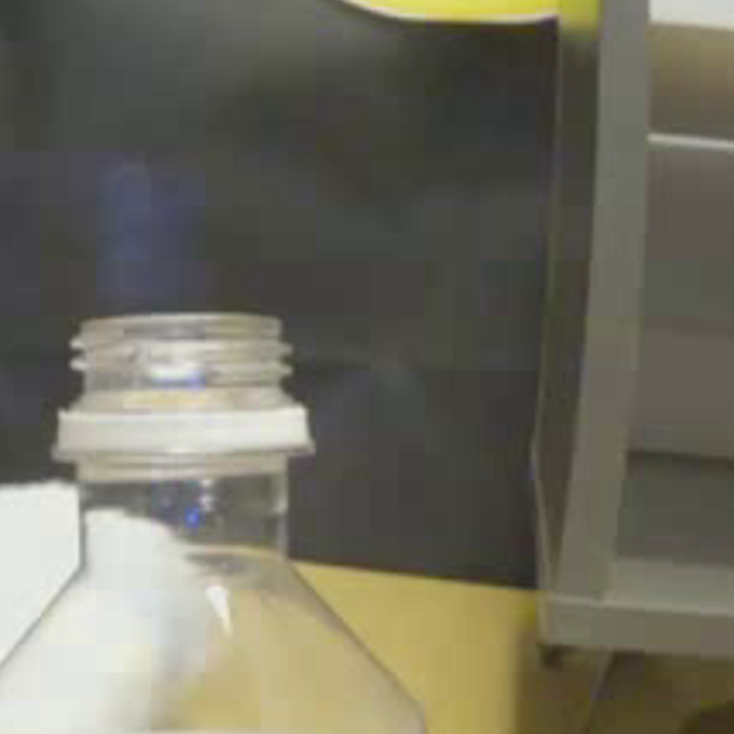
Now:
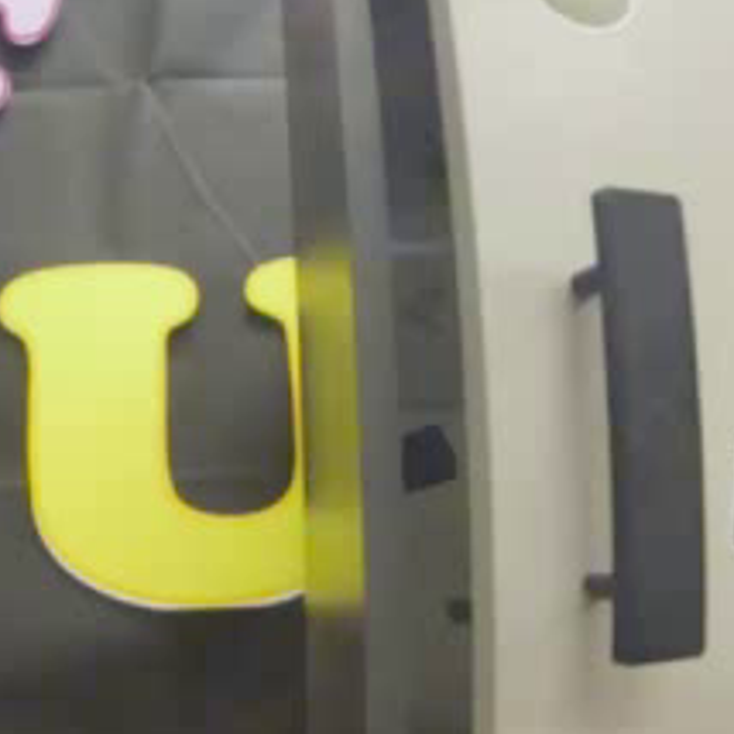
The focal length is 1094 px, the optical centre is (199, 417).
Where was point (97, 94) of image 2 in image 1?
out of view
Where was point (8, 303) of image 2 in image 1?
out of view
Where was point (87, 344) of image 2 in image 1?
out of view
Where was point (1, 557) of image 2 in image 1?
out of view
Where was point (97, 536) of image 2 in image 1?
out of view
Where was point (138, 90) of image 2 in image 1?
out of view
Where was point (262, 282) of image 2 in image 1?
out of view
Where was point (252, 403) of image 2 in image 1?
out of view
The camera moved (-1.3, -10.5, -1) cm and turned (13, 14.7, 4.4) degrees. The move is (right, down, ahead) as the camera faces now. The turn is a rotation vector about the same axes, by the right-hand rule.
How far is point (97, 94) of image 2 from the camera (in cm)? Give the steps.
Same point in image 1: out of view, so can't triangulate
Depth ≈ 31.1 cm
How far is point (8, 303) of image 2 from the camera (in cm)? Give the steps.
Same point in image 1: out of view, so can't triangulate
Depth ≈ 29.2 cm
